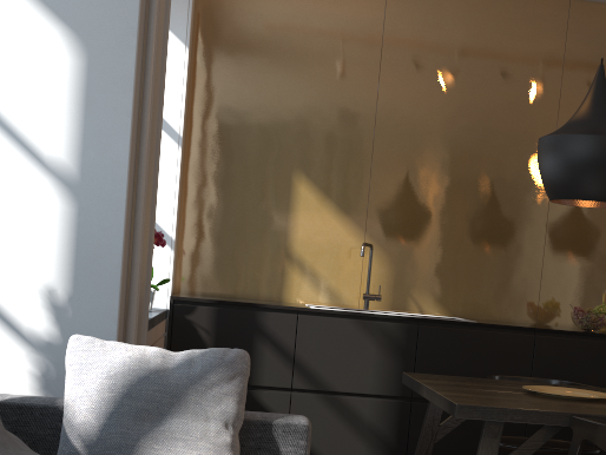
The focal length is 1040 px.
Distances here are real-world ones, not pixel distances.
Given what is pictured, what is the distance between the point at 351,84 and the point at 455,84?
0.60 meters

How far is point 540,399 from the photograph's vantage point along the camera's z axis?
369 cm

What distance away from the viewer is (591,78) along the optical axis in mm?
6202

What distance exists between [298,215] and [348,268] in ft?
1.36

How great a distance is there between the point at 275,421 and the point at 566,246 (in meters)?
3.76

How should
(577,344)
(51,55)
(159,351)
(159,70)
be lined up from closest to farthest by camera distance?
(159,351)
(51,55)
(159,70)
(577,344)

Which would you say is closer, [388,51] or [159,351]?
[159,351]

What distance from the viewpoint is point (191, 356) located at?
2747mm

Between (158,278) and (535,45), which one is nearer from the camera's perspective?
(158,278)

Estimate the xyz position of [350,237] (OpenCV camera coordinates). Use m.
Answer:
(0.28, 0.06, 6.07)

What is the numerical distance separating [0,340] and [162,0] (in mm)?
1430

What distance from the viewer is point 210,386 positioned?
2678 millimetres

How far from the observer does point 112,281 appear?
10.4ft

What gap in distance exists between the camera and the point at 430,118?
6127 millimetres

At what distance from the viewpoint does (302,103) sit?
6.08 m

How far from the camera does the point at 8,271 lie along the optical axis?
10.3ft

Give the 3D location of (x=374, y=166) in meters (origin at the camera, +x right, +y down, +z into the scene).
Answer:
(0.41, -0.34, 6.09)

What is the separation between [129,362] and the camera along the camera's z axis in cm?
268

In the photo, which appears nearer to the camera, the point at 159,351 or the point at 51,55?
the point at 159,351

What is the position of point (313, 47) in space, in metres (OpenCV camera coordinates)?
(0.06, -1.00, 6.10)

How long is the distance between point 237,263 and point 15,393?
116 inches

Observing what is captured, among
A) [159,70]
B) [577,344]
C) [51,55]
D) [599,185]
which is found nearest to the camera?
[51,55]

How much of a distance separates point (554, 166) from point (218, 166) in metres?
2.61
